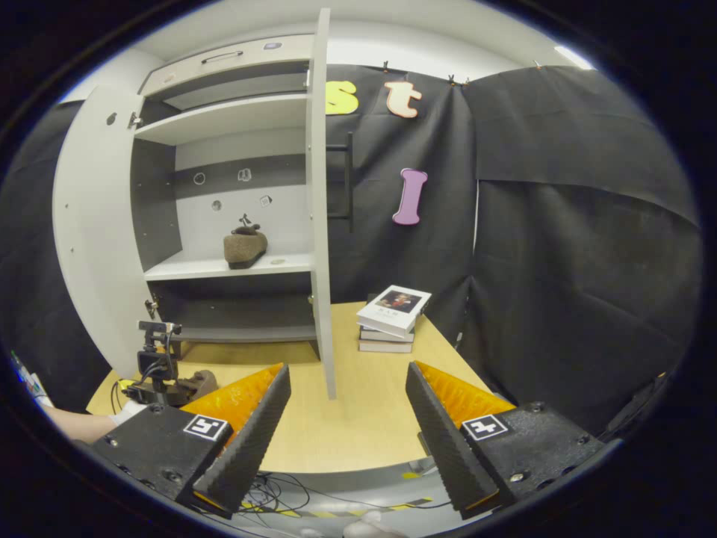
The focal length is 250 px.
Between pixel x=375, y=194 and the matching slipper near x=246, y=247, which is nearer the lens?
The matching slipper near x=246, y=247.
Tell me the distance from the viewpoint to pixel x=247, y=362. In cm, please.
59.3 cm.
When you look at this photo, can you tell me which of the two, pixel x=308, y=420 or pixel x=355, y=245, is positioned farther away from the camera that took it?
Pixel x=355, y=245.
Can you estimate how far pixel x=375, y=194 is from the matching slipper near x=246, y=247? In cm, please.
69.0 cm.
farther from camera: pixel x=208, y=425 than pixel x=516, y=328?
No.
Give me the range from the camera to pixel x=432, y=101. In cm, please.
88.7 cm.
